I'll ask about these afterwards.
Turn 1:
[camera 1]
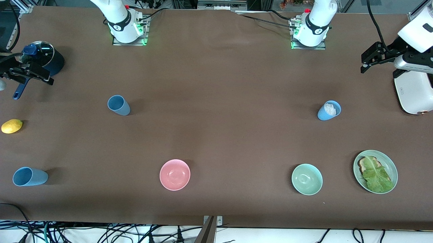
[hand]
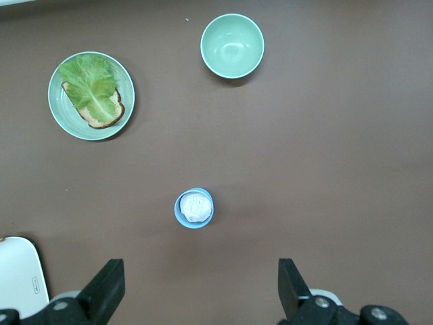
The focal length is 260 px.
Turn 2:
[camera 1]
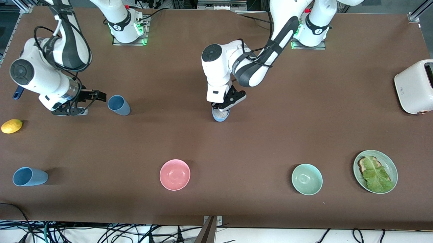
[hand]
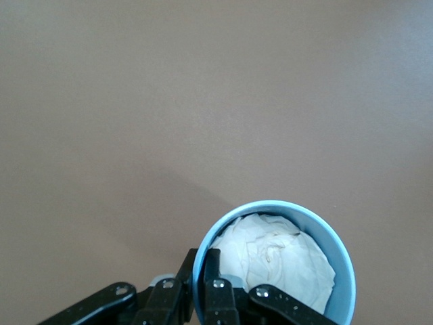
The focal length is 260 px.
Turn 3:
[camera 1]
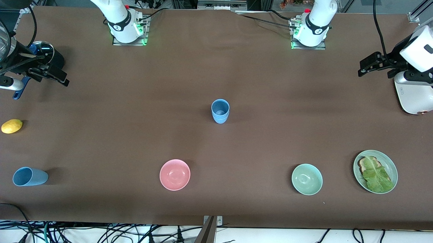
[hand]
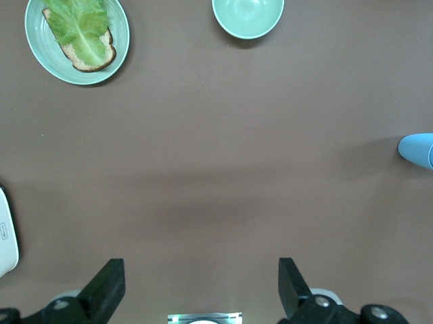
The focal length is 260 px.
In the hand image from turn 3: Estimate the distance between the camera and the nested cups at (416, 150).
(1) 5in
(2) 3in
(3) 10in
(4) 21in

4

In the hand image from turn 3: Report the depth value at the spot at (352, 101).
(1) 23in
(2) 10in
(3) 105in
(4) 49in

1

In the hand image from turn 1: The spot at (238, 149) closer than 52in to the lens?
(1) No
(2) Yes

2

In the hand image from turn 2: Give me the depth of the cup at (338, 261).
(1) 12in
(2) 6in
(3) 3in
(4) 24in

2

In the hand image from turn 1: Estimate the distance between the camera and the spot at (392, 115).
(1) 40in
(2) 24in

2

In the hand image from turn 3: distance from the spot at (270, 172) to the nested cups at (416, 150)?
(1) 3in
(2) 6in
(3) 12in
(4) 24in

3

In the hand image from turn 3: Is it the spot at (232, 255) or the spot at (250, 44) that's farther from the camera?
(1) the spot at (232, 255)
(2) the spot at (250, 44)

1

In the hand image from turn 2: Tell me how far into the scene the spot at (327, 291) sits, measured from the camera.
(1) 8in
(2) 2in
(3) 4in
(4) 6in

4

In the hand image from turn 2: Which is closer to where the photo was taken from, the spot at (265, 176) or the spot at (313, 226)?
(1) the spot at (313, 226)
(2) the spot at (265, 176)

1

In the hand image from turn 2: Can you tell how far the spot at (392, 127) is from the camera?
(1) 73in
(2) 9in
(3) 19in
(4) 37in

2

